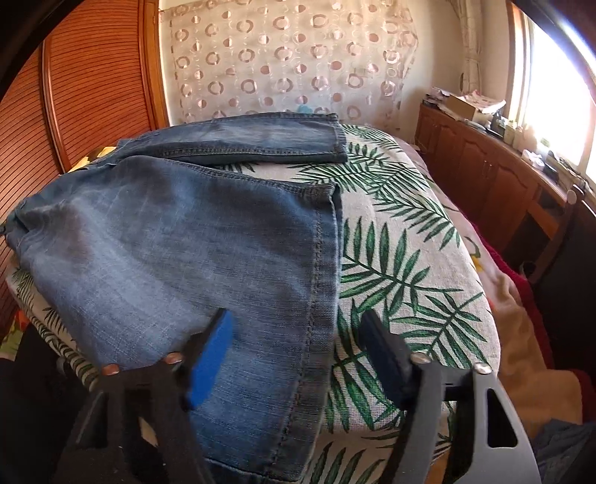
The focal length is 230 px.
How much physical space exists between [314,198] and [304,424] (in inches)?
5.55

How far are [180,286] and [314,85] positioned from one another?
6.973 ft

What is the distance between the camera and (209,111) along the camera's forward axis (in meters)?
1.807

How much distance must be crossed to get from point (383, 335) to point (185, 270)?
0.115m

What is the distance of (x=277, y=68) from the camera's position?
4.977 feet

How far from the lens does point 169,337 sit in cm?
10.0

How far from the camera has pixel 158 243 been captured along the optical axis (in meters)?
0.145

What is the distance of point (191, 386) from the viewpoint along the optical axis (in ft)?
0.197

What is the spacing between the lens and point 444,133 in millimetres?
1279

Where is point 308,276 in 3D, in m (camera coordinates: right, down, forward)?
(0.008, 0.011, 0.129)

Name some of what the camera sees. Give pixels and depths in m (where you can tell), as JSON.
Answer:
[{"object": "patterned curtain", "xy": [291, 60], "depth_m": 1.456}, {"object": "wooden cabinet", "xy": [495, 179]}, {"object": "bright window", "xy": [559, 86]}, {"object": "leaf-print cushion", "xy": [410, 238]}, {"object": "pants", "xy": [179, 238], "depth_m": 0.148}]

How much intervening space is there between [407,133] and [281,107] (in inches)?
46.44

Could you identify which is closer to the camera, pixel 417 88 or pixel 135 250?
pixel 135 250

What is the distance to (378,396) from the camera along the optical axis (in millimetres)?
93

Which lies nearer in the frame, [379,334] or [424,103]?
[379,334]

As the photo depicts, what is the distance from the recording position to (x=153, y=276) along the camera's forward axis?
0.127 m

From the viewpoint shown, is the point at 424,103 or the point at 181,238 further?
the point at 424,103

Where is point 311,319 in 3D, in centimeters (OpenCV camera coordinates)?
(0.9, 3.2, 11.4)
